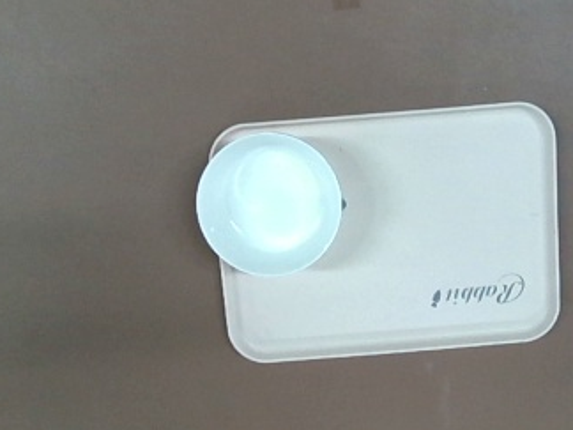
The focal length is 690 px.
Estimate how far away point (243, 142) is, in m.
0.57
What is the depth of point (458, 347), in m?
0.64
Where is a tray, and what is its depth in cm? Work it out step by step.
Position in the image: (462, 225)
Edge pixels: (381, 114), (400, 351)
Span in pixels = sqrt((400 - 381)**2 + (351 - 114)**2) = 238 px
Physical span ~ 21.8 cm
Depth = focal length * physical span / span in pixels = 690 * 21.8 / 238 = 63.2 cm
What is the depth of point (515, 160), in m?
0.61
